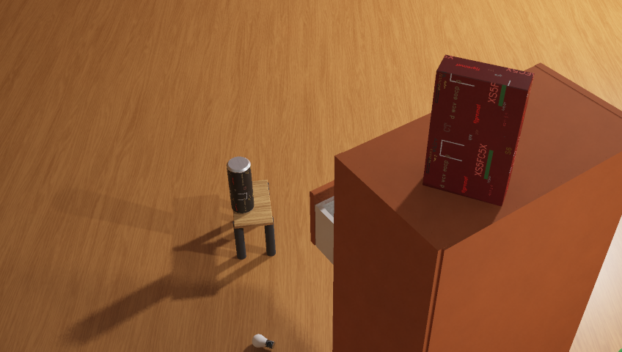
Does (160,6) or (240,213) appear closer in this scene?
(240,213)

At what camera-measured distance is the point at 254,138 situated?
6.733 ft

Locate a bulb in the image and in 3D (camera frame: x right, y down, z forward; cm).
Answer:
(262, 342), at (-10.1, 34.8, 151.2)

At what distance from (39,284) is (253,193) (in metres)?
0.535

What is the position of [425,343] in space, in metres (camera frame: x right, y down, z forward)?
(0.151, 0.222, 0.955)

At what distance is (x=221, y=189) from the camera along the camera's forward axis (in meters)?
1.897

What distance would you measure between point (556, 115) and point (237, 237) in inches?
33.72

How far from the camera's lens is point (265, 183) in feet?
5.699

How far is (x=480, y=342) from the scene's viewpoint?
1053 millimetres

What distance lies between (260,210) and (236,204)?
6.2 centimetres

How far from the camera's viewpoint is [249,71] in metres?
2.308

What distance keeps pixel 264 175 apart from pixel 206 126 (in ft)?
0.922

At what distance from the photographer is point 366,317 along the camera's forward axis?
107.9cm

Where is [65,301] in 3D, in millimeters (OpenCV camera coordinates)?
(-553, 283, 1627)

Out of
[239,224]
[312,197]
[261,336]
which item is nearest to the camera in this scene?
[312,197]

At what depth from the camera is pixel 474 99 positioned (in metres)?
0.803

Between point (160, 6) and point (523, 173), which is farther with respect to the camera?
point (160, 6)

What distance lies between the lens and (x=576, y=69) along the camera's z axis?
229.2 cm
